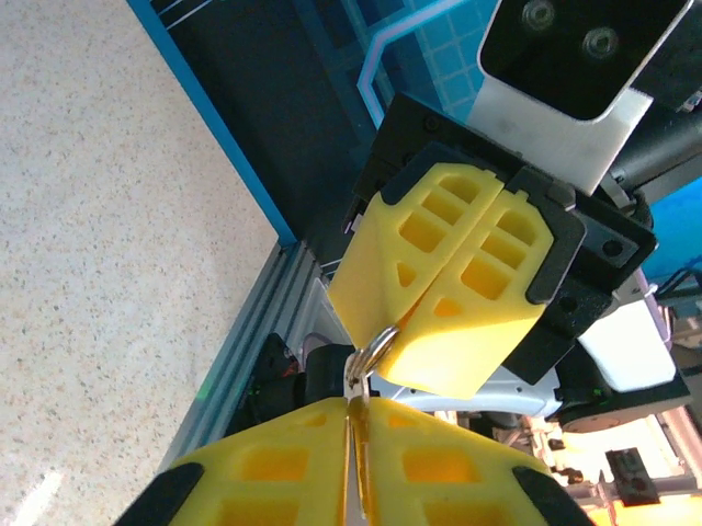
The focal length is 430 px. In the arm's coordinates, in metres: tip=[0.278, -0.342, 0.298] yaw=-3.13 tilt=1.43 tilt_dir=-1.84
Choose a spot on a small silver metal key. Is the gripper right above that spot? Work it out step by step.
Small silver metal key: at (373, 349)
Spot straight below the gripper: left of the image
Error right in the image ≈ -0.010 m, ignoring height (the point only appears right of the landing spot because of the viewpoint)
Error up in the image ≈ 0.009 m
Image right, in the arm's axes = (cos(yaw), sin(yaw)) = (cos(-3.13), sin(-3.13)) = (-1.000, -0.012)
Image up, in the arm's axes = (-sin(yaw), cos(yaw)) = (0.012, -1.000)
Move = error right × image right + error up × image up = -0.010 × (-1.000, -0.012) + 0.009 × (0.012, -1.000) = (0.010, -0.009) m
New position = tip + move = (0.278, -0.342) + (0.010, -0.009) = (0.288, -0.351) m
Distance to move = √(0.010² + (-0.009)²) = 0.013 m
Lined up (within 0.02 m)? 0.013 < 0.02, so yes
